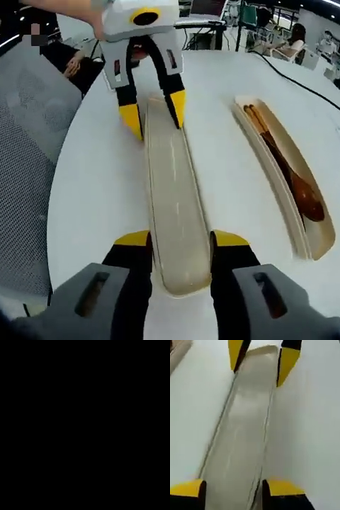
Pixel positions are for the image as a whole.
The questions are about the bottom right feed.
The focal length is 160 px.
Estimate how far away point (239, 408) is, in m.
0.170
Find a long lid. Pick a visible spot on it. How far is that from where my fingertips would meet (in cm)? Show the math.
Where the fingertips would meet: pixel (237, 469), depth ≈ 12.4 cm
Long lid: pixel (244, 428), depth ≈ 15.5 cm
Ahead = object depth - fingertip depth = 15.5 - 12.4 = 3.1 cm
Right of the fingertips ≈ 0.7 cm
Down from the fingertips ≈ -3.0 cm
Total distance = √(ahead² + right² + down²) = √(3.1² + 0.7² + (-3.0)²) = 4.4 cm
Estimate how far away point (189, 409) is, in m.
0.167
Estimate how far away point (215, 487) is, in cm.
11.3
